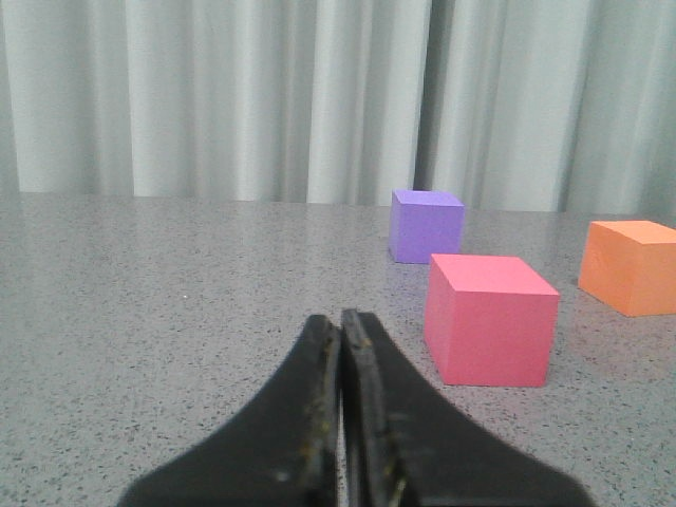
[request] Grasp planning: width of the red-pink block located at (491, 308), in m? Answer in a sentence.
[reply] The estimated width of the red-pink block located at (491, 308) is 0.083 m.
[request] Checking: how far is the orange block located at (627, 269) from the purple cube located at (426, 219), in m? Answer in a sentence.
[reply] In the real scene, the orange block located at (627, 269) and the purple cube located at (426, 219) are separated by 0.171 m, point to point.
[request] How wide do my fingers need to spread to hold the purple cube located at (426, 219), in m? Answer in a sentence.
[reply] A grasp on the purple cube located at (426, 219) requires a jaw opening of about 0.070 m.
